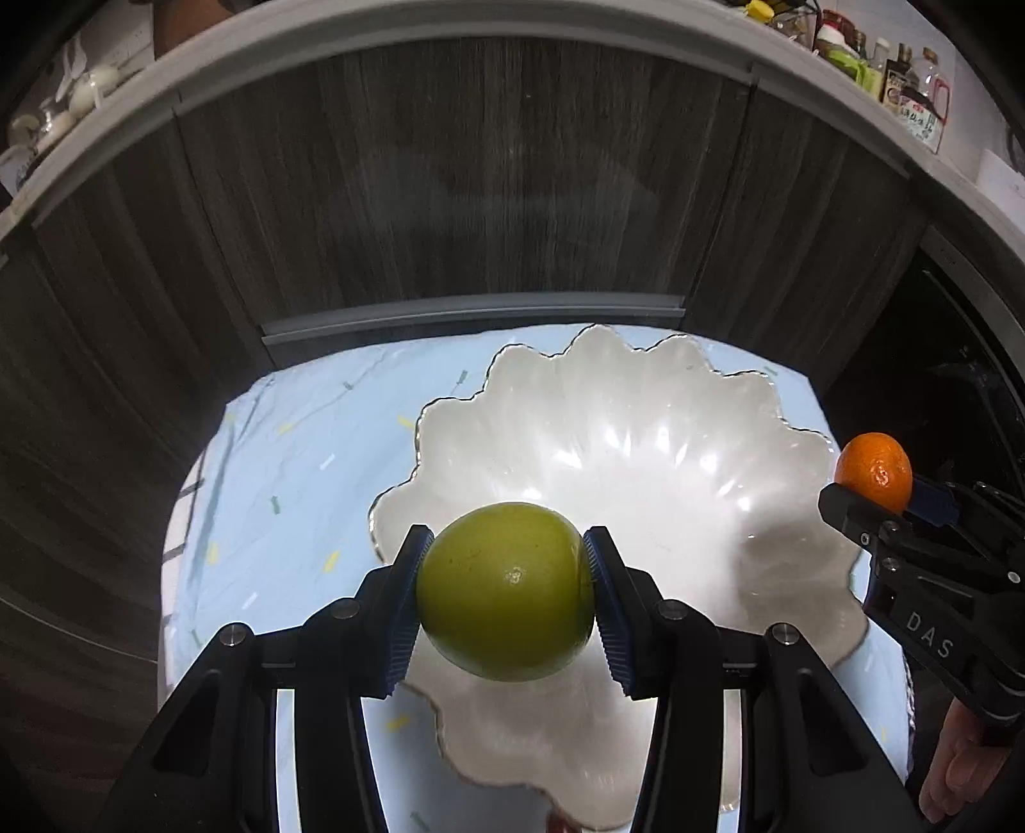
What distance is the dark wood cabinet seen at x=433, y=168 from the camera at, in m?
0.316 m
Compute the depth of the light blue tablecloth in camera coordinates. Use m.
0.260 m
